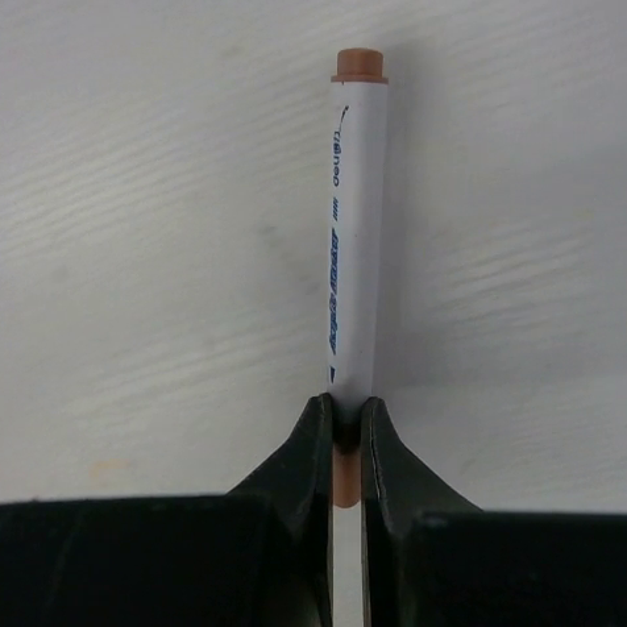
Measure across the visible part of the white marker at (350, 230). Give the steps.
Real size ≈ 1.2 cm
Opposite edges: (330, 230), (380, 231)
Size in pixels = √((380 - 330)² + (231 - 230)²) = 50 px
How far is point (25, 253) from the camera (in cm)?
15.2
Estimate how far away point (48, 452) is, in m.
0.179
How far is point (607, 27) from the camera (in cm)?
12.1
